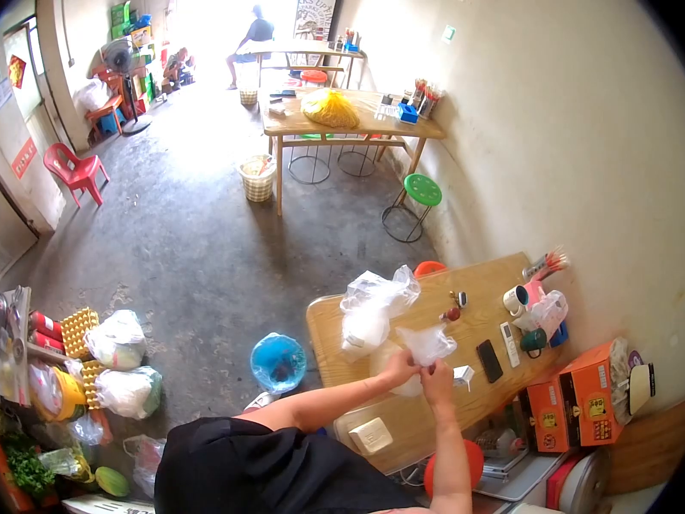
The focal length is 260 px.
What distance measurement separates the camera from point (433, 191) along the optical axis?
5.422ft

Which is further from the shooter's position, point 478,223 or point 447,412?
point 478,223

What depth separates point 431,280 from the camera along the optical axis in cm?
94.7

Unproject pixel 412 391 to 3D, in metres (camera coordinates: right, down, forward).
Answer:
(0.196, 0.368, 0.640)

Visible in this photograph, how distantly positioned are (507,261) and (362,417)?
3.199 ft

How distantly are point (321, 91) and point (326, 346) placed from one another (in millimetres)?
1311

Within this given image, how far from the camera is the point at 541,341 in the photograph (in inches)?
29.56

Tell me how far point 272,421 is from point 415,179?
5.485 feet

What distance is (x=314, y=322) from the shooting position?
78.4 centimetres

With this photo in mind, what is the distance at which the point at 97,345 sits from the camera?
848 millimetres

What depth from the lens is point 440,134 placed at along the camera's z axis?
158.7cm

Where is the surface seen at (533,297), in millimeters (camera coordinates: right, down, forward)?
(856, 175, 942)

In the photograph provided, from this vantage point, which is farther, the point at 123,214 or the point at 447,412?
the point at 123,214

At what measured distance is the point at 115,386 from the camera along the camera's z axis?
77.7cm

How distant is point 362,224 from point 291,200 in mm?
559

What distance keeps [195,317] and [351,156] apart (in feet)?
5.784

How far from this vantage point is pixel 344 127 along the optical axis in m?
1.292

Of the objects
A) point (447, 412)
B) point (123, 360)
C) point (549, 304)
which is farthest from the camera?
point (123, 360)

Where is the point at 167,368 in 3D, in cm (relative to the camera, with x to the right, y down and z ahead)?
(-97.8, 63.2, 114.7)

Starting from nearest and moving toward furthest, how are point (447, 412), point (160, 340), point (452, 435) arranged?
point (452, 435)
point (447, 412)
point (160, 340)

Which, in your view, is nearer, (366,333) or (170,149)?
(366,333)

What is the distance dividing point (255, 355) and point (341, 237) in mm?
1019

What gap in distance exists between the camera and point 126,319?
1113 mm
